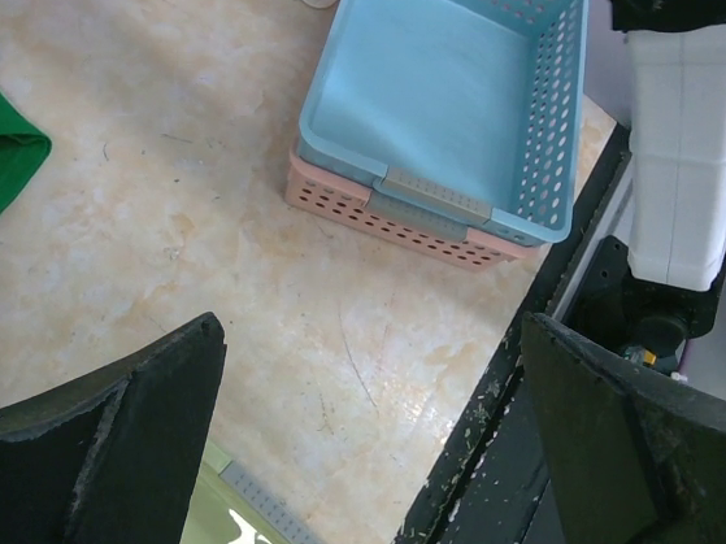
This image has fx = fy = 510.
- Where along the depth axis is the pink basket located at [374, 220], counting from the camera?
- 41.1 cm.
- Could you check which is nearer to the camera, the spot at [598, 423] or the spot at [331, 377]?
- The spot at [598, 423].
- Please compute the straight-line distance between the spot at [537, 296] and the pink basket located at [374, 220].
- 19.1 cm.
- Please tell me whether the spot at [11, 412] or the spot at [507, 392] is farther from the camera.
- The spot at [507, 392].
- camera to the spot at [104, 37] distance pls
- 43.1 cm.
- What's the as-the-crow-flies distance from the spot at [337, 309] to the spot at [331, 377]?
- 5.5 cm.
